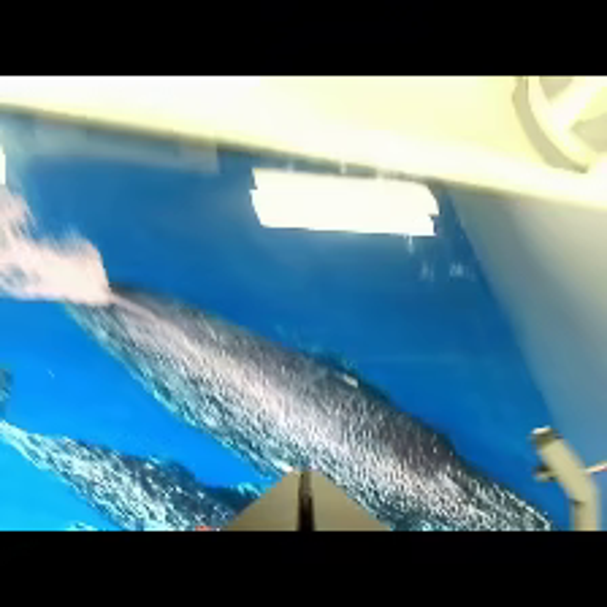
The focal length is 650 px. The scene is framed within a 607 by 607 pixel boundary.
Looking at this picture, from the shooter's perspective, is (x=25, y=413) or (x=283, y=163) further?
(x=283, y=163)

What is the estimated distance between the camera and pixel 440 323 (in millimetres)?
757

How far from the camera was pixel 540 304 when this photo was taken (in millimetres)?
839

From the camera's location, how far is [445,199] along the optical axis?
87.2cm

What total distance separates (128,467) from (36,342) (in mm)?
136

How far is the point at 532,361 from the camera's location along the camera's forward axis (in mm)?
783

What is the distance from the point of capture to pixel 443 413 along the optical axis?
2.278 feet

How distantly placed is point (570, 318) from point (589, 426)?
15.3 centimetres

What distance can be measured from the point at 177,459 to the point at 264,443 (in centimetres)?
8.2

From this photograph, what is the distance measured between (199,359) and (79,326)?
11.3 centimetres

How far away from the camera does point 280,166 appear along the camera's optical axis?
785mm

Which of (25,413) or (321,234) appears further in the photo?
(321,234)

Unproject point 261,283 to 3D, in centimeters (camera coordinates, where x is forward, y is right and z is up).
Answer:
(68.8, -2.3, 3.3)

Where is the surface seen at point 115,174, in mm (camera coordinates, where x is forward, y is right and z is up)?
(685, -177, 147)

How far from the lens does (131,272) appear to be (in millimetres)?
635

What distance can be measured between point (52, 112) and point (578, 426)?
68.7 centimetres

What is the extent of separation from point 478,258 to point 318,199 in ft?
0.740

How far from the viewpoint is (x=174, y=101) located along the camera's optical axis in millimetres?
776

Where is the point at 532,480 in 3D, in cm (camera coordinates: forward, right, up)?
(69.4, 26.6, -17.8)

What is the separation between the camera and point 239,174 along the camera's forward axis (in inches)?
29.58
